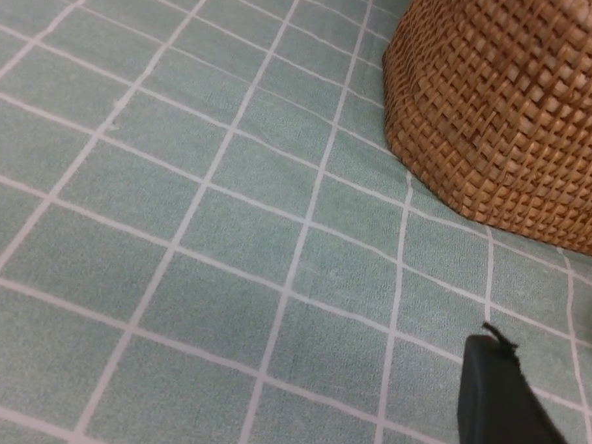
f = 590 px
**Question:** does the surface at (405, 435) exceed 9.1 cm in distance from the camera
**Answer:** Yes

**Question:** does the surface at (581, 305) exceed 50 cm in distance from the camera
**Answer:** No

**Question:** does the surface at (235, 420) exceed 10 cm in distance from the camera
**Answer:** Yes

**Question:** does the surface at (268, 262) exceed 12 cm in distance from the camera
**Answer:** Yes

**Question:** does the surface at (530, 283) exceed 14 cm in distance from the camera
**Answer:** Yes

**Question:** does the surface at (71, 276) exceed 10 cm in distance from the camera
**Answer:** Yes

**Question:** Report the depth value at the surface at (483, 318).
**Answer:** 26.8 cm

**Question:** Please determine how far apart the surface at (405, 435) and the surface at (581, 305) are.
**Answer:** 14.1 cm

